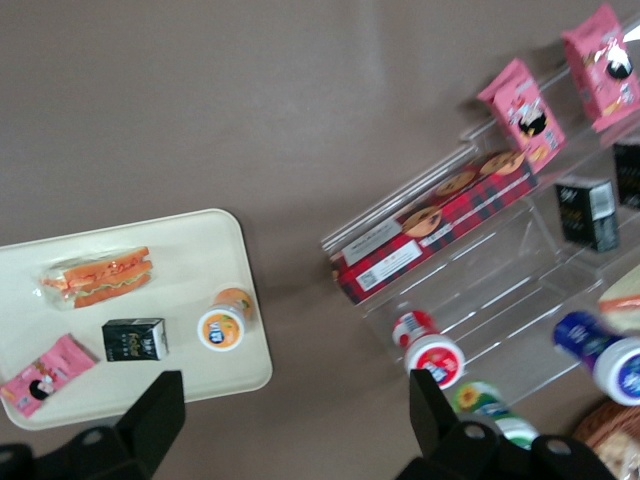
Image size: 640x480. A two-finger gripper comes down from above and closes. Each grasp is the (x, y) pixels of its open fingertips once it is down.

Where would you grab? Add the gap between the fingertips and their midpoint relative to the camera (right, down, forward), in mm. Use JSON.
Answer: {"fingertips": [[197, 306], [253, 331]], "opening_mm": 75, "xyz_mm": [-122, 97, 477]}

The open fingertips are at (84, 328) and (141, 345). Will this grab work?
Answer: No

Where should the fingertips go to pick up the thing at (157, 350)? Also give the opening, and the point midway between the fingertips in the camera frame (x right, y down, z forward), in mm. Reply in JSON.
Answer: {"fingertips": [[140, 306], [146, 362]], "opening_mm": 83, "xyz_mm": [-248, 130, 526]}

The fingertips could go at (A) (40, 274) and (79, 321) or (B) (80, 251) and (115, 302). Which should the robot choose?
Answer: B

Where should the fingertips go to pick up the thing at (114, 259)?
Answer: [[84, 253], [105, 305]]

